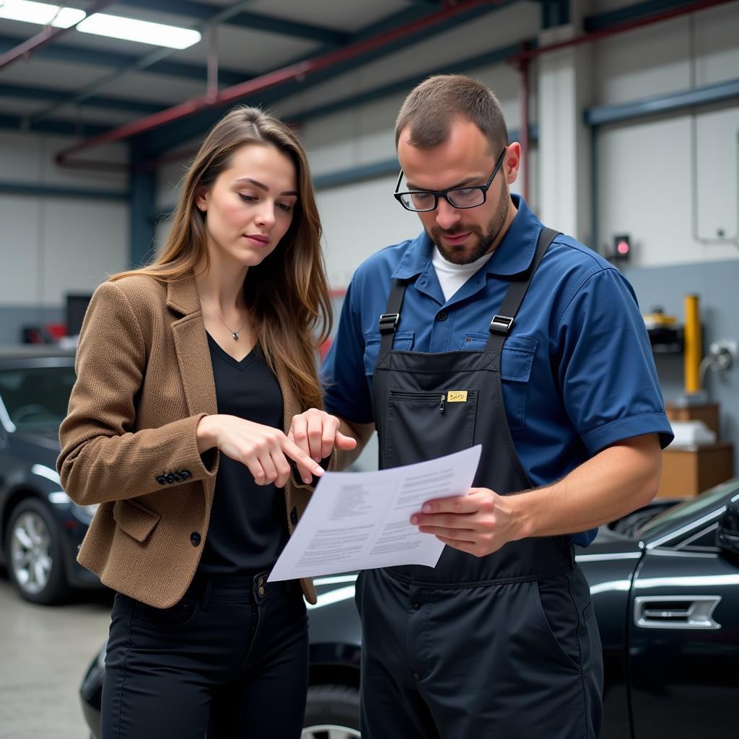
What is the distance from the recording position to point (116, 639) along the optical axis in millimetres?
1621

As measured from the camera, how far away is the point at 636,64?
7707mm

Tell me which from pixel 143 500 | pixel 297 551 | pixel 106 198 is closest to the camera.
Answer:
pixel 297 551

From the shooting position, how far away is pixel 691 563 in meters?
2.25

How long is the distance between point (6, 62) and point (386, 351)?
8.70 m

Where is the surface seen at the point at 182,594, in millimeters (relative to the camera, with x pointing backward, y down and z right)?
(-1547, 361, -300)

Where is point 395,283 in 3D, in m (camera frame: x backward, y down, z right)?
(-1.79, -0.16, 0.05)

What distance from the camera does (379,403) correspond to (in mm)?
1721

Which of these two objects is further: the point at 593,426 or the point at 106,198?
the point at 106,198

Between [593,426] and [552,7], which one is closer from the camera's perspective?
[593,426]

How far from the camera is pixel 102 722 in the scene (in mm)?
1616

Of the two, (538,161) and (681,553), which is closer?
(681,553)

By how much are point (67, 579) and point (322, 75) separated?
7.41 metres

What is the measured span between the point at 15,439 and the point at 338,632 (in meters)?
3.54

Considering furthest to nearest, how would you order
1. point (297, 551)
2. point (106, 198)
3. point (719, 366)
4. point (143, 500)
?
1. point (106, 198)
2. point (719, 366)
3. point (143, 500)
4. point (297, 551)

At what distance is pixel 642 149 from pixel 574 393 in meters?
6.67

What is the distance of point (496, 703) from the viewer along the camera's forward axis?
156cm

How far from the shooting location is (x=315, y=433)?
5.24 ft

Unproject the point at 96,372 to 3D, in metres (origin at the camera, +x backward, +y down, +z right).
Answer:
(-1.55, 0.01, -0.44)

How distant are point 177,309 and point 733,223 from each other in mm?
6186

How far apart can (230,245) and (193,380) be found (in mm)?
271

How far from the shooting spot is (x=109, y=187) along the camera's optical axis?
14.5 m

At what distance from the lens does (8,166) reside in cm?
1369
